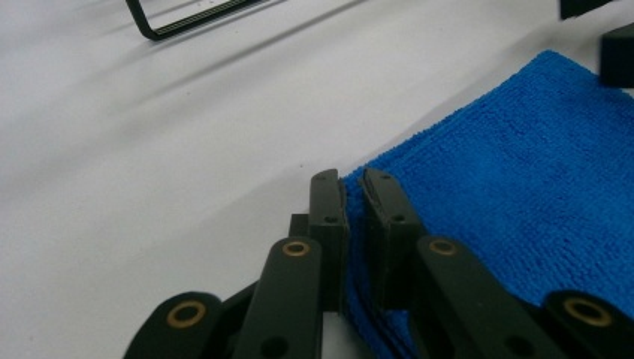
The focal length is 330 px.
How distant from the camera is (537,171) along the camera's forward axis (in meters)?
0.104

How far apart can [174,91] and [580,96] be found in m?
0.161

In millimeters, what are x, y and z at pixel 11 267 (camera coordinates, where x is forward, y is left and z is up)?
(94, 89, -25)

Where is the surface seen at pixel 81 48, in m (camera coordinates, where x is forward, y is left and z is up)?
(0.129, 0.095, 0.053)

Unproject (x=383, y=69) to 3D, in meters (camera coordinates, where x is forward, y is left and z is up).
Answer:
(0.149, -0.030, 0.051)

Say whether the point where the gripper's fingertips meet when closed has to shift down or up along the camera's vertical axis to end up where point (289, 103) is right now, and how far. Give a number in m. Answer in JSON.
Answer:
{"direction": "up", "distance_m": 0.038}

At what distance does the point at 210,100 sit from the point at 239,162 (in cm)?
3.0

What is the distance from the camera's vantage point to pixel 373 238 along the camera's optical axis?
82 mm

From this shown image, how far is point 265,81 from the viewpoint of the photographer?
0.447ft

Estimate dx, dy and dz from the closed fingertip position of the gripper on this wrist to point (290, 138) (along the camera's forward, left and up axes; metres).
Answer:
(0.013, 0.020, 0.023)

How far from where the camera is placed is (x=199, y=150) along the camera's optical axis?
11.8 cm

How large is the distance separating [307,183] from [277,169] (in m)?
0.012

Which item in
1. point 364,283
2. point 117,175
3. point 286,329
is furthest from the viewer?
point 117,175

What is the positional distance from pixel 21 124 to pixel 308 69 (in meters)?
0.108

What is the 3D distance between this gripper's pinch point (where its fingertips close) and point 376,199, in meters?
0.031

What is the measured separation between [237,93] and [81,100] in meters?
0.057

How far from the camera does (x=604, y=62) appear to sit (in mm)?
123

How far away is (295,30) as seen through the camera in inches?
5.97

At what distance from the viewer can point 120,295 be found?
95mm

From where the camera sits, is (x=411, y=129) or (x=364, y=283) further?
(x=411, y=129)

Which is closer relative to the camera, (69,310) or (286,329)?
(286,329)

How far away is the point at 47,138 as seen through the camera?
112mm

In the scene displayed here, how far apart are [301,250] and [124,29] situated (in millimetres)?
131

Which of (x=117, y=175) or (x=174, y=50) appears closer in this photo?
(x=117, y=175)

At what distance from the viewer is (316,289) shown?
0.057 metres

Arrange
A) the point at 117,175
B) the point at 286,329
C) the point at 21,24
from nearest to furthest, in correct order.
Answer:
the point at 286,329, the point at 117,175, the point at 21,24

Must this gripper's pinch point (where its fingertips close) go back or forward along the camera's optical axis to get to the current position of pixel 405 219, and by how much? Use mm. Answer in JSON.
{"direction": "back", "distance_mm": 40}
